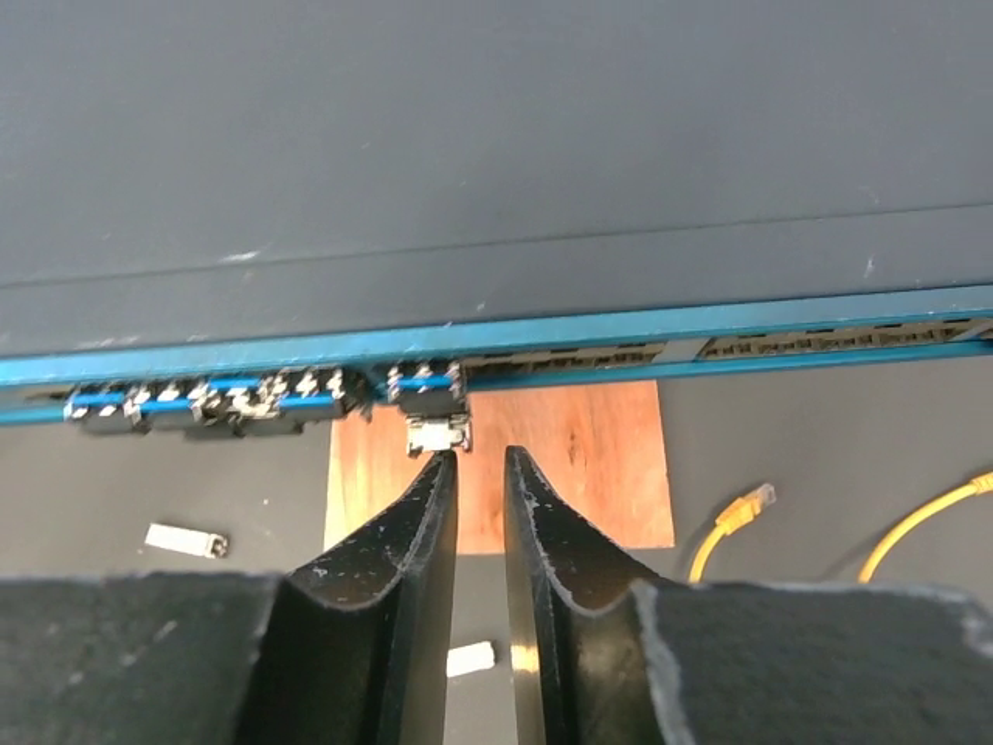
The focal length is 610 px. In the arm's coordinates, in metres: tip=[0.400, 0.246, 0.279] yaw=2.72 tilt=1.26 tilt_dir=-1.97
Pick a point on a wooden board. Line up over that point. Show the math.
Wooden board: pixel (591, 435)
Spot straight below the gripper: (481, 460)
Offset right in the picture ~ 0.049 m
Offset up in the picture ~ 0.078 m
Picture right, in the arm's axes = (cos(yaw), sin(yaw)) = (cos(2.72), sin(2.72)) = (-0.912, 0.409)
Picture up, in the arm's axes = (-sin(yaw), cos(yaw)) = (-0.409, -0.912)
Move = offset right * picture right + offset up * picture up = 0.049 * (-0.912, 0.409) + 0.078 * (-0.409, -0.912) = (-0.077, -0.051) m
Target = tip + move = (0.400, 0.246) + (-0.077, -0.051) = (0.323, 0.195) m
Distance to move = sqrt((-0.077)**2 + (-0.051)**2) = 0.092 m
Lined up already (within 0.02 m)? 0.092 >= 0.02, so no
